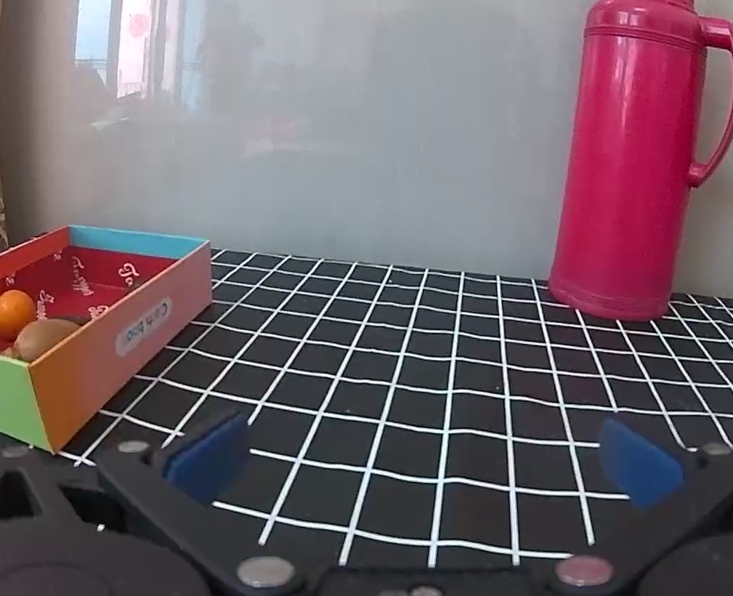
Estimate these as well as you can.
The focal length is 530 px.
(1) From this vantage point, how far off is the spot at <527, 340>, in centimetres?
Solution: The estimated depth of the spot at <527, 340> from the camera is 44 cm.
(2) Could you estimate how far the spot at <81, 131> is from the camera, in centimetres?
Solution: Seen from the camera, the spot at <81, 131> lies at a depth of 65 cm.
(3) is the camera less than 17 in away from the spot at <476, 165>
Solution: No
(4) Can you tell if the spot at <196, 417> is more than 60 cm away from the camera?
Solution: No
